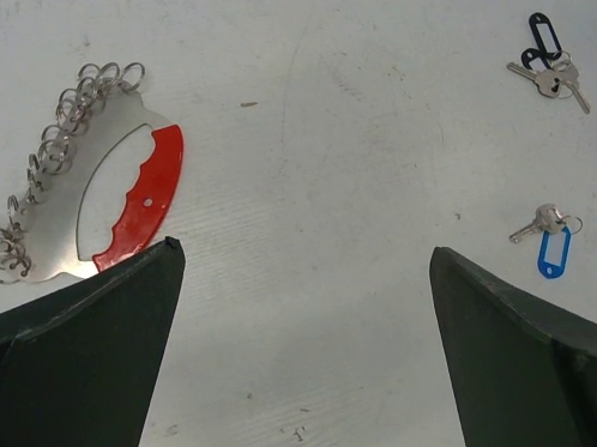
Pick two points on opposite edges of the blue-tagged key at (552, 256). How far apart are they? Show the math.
Real span: about 3.9 cm
Opposite edges: (549, 278), (557, 233)
Span in the image = sqrt((557 - 549)^2 + (278 - 233)^2) = 46 px
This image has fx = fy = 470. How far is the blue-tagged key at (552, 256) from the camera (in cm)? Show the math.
Distance from the camera = focal length * real span / span in the image = 470 * 3.9 / 46 = 39.8 cm
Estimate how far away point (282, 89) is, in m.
0.364
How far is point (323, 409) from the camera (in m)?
0.323
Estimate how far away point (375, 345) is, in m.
0.339
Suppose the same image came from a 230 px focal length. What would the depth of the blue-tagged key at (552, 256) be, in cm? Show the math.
Distance from the camera = focal length * real span / span in the image = 230 * 3.9 / 46 = 19.5 cm
